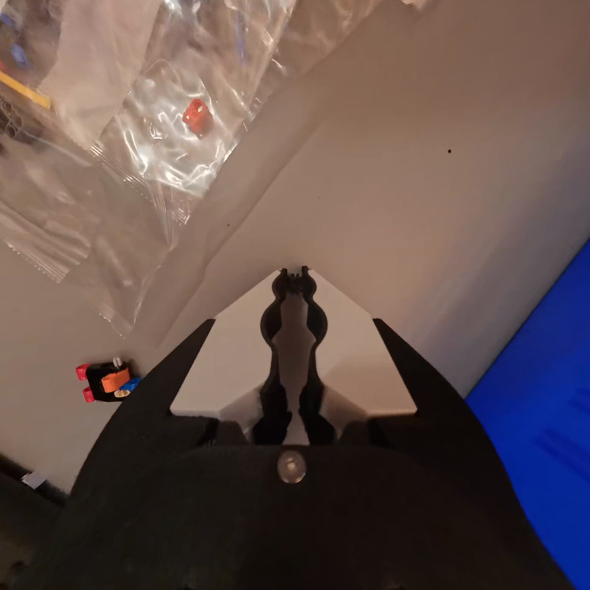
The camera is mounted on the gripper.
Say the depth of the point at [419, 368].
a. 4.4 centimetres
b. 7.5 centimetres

b

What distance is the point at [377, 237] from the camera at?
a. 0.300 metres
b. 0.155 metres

b

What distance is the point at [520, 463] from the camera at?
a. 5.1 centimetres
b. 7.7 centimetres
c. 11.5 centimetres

c

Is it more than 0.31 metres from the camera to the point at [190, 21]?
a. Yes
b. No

b

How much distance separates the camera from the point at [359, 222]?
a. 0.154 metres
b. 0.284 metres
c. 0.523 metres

a

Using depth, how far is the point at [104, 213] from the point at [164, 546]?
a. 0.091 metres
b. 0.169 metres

b

